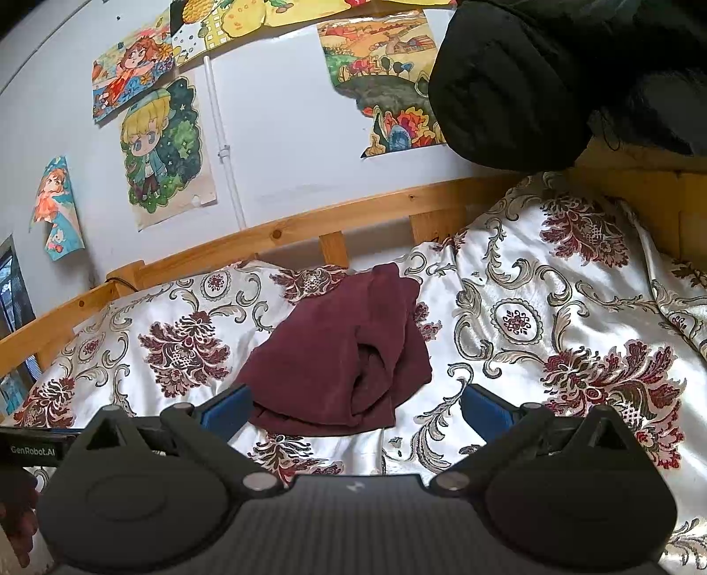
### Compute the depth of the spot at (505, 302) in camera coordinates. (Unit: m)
0.411 m

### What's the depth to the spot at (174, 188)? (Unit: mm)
670 mm

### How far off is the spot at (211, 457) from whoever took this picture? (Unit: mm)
62 mm

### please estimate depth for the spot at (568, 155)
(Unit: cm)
36.0 cm

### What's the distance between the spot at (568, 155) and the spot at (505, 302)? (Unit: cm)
24.0 cm

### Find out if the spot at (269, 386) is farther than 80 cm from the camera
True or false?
false

